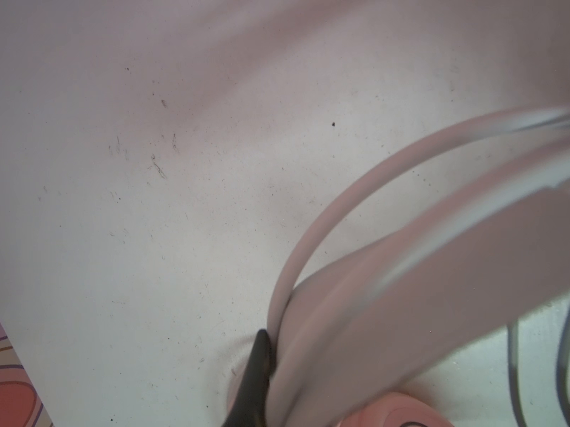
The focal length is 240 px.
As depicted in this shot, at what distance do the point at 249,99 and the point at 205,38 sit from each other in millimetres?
55

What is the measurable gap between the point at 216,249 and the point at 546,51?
256mm

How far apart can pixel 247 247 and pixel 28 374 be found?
36.8cm

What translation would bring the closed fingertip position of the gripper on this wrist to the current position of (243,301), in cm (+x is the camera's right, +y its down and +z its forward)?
(-3.4, 2.7, 12.7)

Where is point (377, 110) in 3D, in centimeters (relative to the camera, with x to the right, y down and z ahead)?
(6.4, -6.7, 16.9)

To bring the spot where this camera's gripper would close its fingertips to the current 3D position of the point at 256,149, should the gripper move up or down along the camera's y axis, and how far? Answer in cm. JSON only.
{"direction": "up", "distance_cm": 9.7}

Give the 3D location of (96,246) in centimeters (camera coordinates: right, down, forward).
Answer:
(-19.6, 3.1, 24.0)

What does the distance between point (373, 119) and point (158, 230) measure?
20.4 cm

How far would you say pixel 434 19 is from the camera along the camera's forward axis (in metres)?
0.152

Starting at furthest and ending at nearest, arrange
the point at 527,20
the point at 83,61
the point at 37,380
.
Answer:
1. the point at 37,380
2. the point at 83,61
3. the point at 527,20

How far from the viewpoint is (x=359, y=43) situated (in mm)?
161

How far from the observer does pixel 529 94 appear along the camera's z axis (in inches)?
6.01

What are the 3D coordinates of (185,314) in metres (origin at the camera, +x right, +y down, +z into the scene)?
(-0.100, 0.094, 0.237)

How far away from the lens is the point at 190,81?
186 mm

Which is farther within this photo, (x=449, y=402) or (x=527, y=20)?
(x=449, y=402)

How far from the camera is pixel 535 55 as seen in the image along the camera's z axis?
0.486 feet

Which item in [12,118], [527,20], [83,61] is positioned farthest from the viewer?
[12,118]

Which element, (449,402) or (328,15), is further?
(449,402)

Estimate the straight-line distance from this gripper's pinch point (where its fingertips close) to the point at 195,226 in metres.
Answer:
0.147

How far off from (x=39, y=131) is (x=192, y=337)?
243 mm

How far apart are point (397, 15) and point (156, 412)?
1.384 feet

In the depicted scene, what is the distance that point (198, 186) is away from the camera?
8.05 inches

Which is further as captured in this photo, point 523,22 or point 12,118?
point 12,118

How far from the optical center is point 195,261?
22.2 centimetres

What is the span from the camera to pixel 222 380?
0.248m

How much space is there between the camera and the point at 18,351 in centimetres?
30.1

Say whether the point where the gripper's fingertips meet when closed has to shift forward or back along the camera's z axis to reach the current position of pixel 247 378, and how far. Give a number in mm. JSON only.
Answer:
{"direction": "back", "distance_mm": 24}
